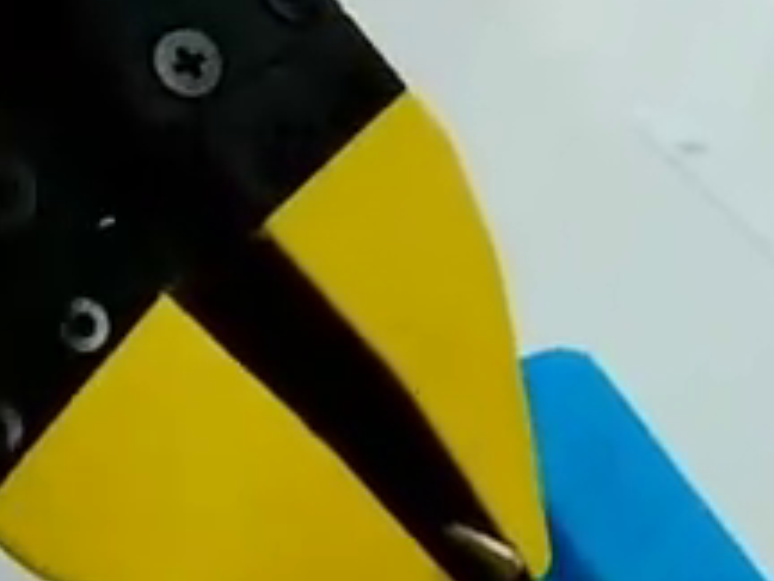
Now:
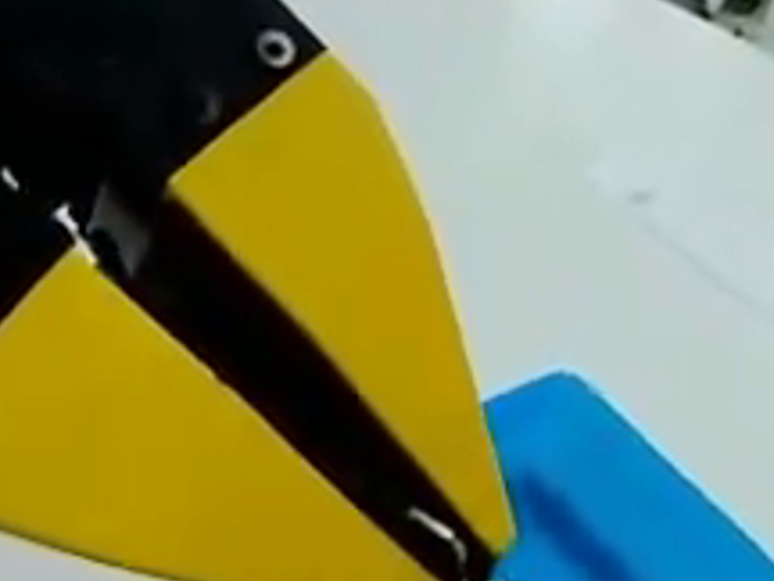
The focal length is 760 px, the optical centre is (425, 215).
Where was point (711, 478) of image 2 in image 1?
[732, 496]
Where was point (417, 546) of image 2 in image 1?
on the gripper
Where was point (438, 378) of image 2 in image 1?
moved
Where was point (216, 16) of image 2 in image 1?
moved
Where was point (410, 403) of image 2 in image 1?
moved
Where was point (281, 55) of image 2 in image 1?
moved
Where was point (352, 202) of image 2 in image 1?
moved
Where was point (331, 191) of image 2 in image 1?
moved
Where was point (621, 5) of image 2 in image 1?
out of view
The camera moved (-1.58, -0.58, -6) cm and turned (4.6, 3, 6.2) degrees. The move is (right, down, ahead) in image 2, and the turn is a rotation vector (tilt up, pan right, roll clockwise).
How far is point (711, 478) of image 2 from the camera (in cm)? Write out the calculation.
Same point in image 1: (732, 496)
Lens distortion: too large to triangulate
Estimated depth ≈ 31.3 cm
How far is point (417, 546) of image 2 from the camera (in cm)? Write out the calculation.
Same point in image 1: it moves with the camera, so can't triangulate
Estimated depth ≈ 6.2 cm
